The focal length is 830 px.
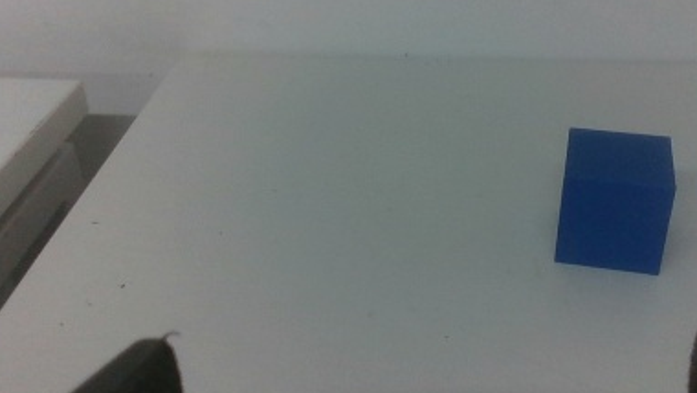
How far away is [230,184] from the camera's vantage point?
18.97 inches

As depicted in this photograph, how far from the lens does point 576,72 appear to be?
0.59m

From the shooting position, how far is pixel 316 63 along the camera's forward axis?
2.037 ft

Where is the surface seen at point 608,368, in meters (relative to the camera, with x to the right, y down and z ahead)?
(0.109, 0.072, 0.345)

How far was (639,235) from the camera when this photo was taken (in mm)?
383

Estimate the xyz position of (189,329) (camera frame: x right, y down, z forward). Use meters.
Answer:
(-0.070, 0.059, 0.379)

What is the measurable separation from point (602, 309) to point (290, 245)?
0.16m

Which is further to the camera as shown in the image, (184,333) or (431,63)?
(431,63)

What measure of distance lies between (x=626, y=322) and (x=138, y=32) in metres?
0.43

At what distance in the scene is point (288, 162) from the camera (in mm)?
499

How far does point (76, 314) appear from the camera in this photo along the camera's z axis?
1.293 feet

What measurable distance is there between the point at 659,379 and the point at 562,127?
0.22 metres

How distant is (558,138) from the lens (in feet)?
1.68

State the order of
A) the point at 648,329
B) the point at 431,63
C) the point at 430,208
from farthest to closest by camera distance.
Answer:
the point at 431,63, the point at 430,208, the point at 648,329

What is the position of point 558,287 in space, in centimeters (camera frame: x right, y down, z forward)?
(10.0, 4.3, 38.9)

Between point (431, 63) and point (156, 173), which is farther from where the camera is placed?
point (431, 63)

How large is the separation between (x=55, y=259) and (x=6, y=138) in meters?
0.14

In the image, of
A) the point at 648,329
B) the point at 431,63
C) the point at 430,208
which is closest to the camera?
the point at 648,329

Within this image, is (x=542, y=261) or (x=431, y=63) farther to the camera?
(x=431, y=63)

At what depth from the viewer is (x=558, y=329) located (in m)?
0.37

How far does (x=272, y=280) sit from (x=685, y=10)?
0.37 metres

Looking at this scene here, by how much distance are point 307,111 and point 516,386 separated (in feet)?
0.90

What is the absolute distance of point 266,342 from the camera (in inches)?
14.55
